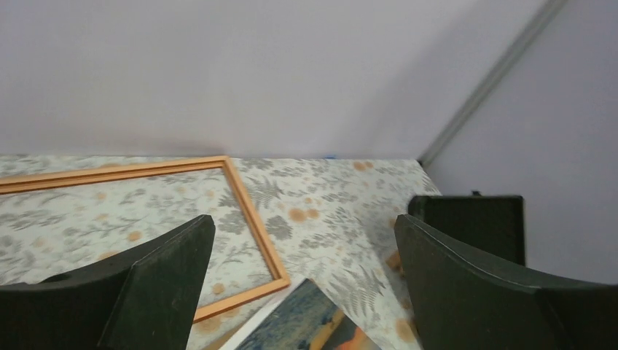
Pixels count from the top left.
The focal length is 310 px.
> Which is at less depth: the surface at (591, 224) or the surface at (106, 98)?
The surface at (106, 98).
> The surface at (185, 173) to the surface at (106, 98), how far? Roughly is fine.
20 cm.
> Which is nearest the camera out of the surface at (116, 300) and the surface at (185, 173)?
The surface at (116, 300).
